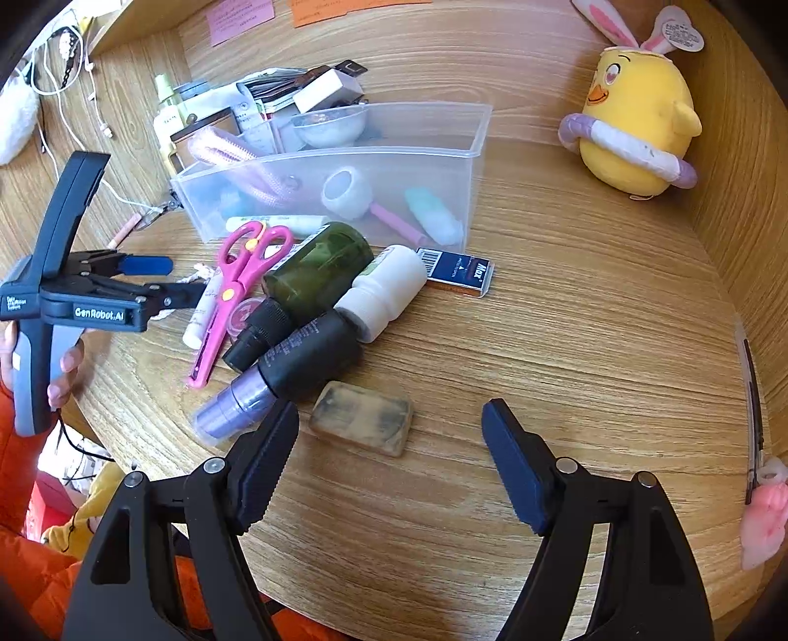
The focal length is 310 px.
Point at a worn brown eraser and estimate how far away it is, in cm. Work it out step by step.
Position in the image: (362, 417)
Endpoints: (353, 444), (370, 389)
Span in pixels = √((370 - 353)² + (444 - 389)²) = 58 px
Real span ≈ 2.4 cm
Depth = focal length × real span / span in pixels = 310 × 2.4 / 58 = 12.8 cm
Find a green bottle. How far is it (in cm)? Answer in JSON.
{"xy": [320, 267], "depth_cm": 14.5}
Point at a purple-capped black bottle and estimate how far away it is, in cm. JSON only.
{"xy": [276, 380], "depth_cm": 12.2}
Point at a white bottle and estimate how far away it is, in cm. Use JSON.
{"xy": [389, 291], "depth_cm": 14.5}
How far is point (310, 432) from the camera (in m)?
0.129
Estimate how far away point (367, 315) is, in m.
0.139
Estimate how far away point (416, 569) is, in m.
0.087
